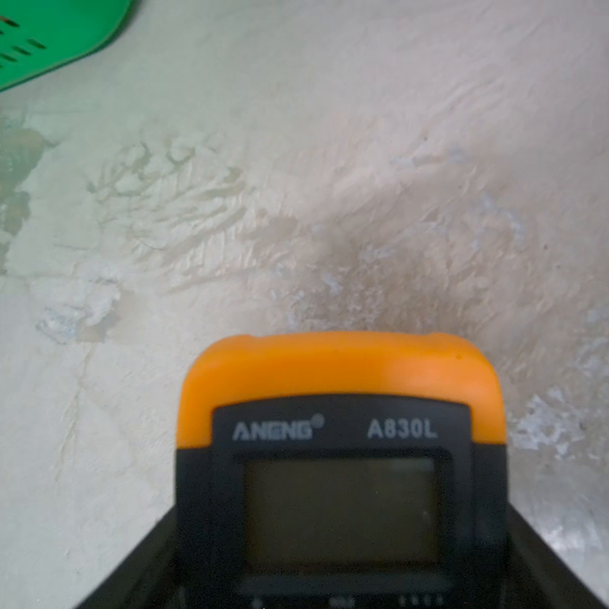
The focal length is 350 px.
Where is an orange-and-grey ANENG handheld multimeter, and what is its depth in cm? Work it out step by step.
Pixel: (342, 435)
Edges: (176, 472), (506, 472)
Size in the image = 506 − 176 = 330 px
True size ≈ 6.2 cm
Distance = focal length × true size / size in the image = 350 × 6.2 / 330 = 6.6 cm
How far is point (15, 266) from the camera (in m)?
0.16
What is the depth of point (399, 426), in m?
0.06
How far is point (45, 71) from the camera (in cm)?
15.9
